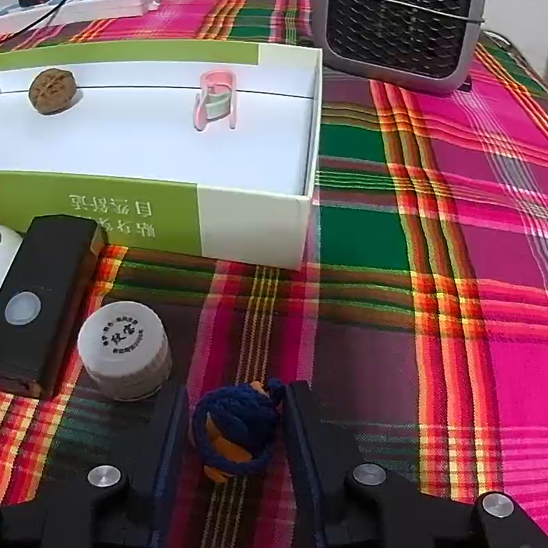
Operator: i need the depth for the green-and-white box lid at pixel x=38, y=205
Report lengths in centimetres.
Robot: ~15.7 centimetres
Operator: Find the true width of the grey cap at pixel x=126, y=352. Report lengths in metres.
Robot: ~0.026 metres
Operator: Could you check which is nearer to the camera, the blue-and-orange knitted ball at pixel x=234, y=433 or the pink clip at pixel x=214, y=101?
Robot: the blue-and-orange knitted ball
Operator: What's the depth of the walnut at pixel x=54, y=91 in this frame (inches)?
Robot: ~9.1 inches
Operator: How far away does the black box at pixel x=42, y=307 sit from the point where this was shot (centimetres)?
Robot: ~12.6 centimetres
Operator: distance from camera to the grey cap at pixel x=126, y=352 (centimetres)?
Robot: ~12.0 centimetres
